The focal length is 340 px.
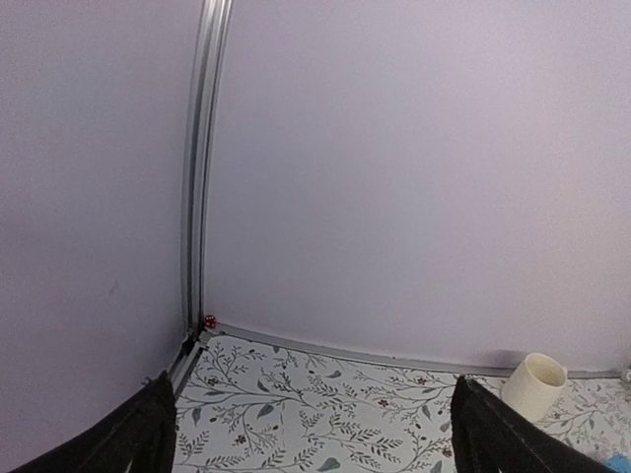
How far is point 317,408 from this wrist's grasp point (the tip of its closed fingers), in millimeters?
404

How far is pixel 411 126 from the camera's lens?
0.436 meters

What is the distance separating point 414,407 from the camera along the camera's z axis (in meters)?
0.462

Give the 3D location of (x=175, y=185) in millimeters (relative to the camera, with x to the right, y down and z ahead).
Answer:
(-191, -65, 440)

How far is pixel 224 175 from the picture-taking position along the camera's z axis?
1.604ft

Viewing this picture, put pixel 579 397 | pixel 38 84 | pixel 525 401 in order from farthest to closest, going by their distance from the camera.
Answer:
pixel 579 397
pixel 525 401
pixel 38 84

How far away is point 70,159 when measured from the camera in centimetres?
22.2

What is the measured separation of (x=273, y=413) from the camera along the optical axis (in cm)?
42.2

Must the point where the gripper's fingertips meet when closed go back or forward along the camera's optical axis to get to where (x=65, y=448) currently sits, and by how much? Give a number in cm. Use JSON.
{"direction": "back", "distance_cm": 4.1}

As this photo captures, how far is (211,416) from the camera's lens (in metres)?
0.394

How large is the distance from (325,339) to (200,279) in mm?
244

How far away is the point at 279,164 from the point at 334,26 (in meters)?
0.211

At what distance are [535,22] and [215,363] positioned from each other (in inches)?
28.09

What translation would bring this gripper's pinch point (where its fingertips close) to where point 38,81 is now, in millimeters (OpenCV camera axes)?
(-190, -157, 70)

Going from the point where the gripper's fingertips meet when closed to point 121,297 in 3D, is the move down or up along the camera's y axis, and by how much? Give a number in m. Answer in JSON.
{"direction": "down", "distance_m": 0.024}

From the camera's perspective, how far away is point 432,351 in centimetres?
57.1

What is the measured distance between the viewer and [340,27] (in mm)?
394

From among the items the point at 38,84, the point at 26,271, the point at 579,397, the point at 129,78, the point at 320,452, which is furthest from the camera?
the point at 579,397

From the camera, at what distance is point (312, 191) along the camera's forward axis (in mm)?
485

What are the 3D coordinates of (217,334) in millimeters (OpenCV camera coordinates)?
(-165, 178, 551)

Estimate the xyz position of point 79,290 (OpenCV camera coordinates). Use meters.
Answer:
(-0.220, 0.055, 0.263)

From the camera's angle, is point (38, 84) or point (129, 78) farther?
point (129, 78)

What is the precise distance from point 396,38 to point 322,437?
545 mm

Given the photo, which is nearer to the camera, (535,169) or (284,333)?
(535,169)

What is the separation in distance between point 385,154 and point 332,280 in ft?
0.704

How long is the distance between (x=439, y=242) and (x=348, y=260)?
5.68 inches

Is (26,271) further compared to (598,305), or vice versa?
(598,305)
